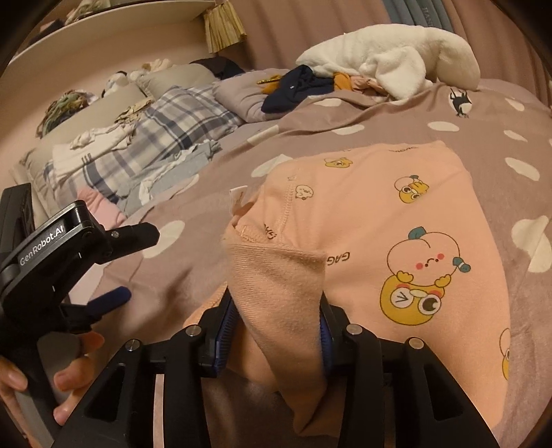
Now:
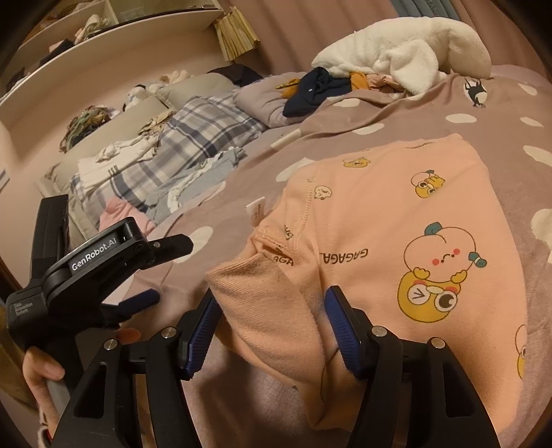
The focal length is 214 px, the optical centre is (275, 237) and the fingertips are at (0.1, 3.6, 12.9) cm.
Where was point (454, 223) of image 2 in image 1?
[438, 228]
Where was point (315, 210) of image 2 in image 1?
[296, 210]
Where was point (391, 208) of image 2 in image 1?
[376, 213]
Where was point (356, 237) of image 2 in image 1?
[338, 240]
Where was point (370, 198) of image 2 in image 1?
[353, 201]
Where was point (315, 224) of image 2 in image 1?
[296, 225]
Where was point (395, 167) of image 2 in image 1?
[381, 171]
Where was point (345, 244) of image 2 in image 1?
[326, 247]
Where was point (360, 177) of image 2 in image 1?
[342, 178]
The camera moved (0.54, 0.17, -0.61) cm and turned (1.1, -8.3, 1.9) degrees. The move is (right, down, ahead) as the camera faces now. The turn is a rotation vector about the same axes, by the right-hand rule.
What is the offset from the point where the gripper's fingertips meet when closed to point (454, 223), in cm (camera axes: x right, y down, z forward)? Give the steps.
In image 1: (438, 228)
Lens distortion: too large to triangulate
Depth: about 8.5 cm
Right of the camera: about 9.6 cm
Down from the camera: about -0.8 cm
From the fingertips = (right, down, depth) - fingertips = (9.6, -0.8, 8.5) - (0.1, 3.6, 12.9) = (9.5, -4.4, -4.4) cm
Would closing now pinch that exact spot? no
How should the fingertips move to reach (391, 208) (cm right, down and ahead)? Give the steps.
In image 1: (376, 213)
Lens distortion: too large to triangulate
Depth: about 11.2 cm
Right of the camera: about 6.9 cm
Down from the camera: about -1.7 cm
From the fingertips = (right, down, depth) - fingertips = (6.9, -1.7, 11.2) - (0.1, 3.6, 12.9) = (6.8, -5.3, -1.7) cm
Would closing now pinch that exact spot? no
